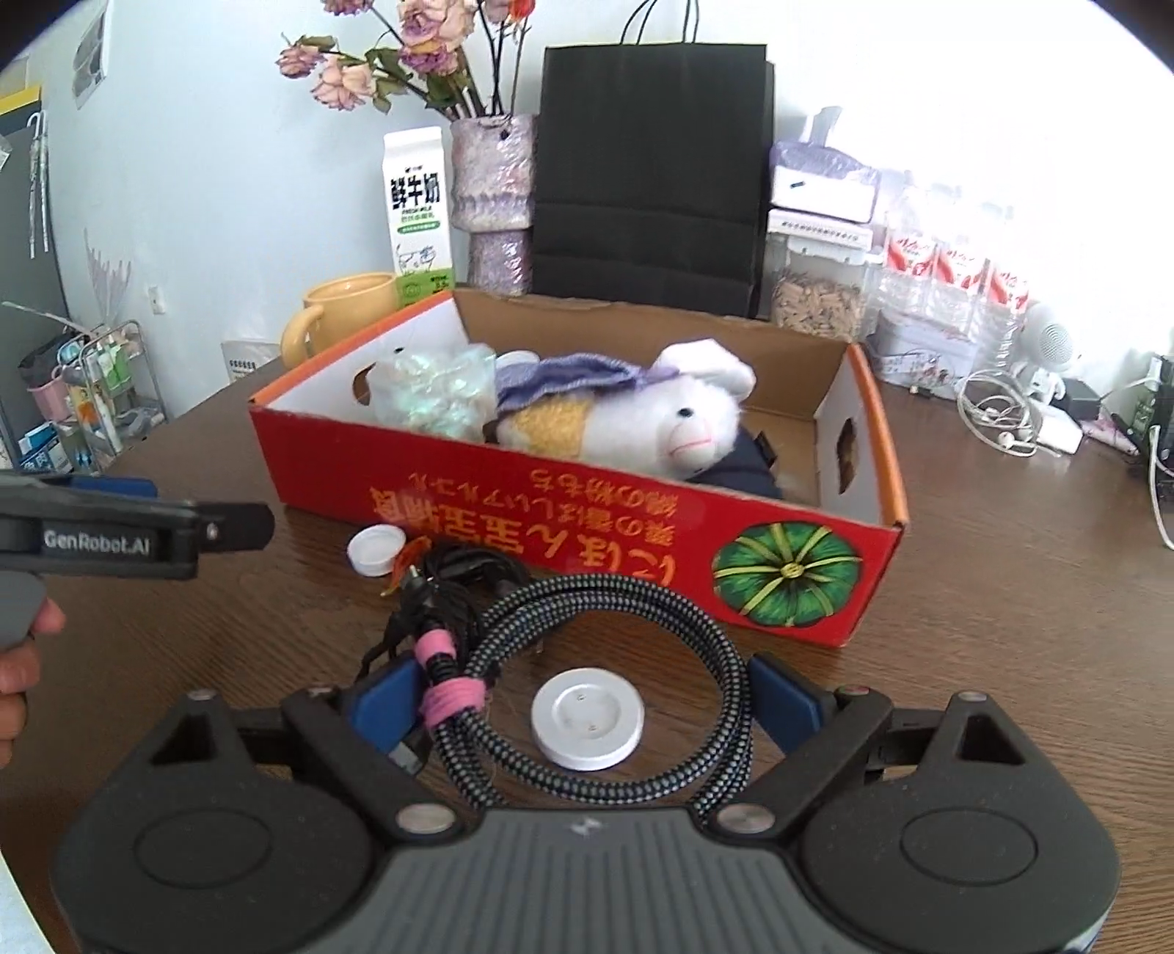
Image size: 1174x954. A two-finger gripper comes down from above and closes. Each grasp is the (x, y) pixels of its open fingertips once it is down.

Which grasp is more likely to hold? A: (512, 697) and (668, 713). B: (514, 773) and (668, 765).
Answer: A

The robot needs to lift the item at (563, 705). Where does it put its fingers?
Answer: [[506, 721], [667, 724]]

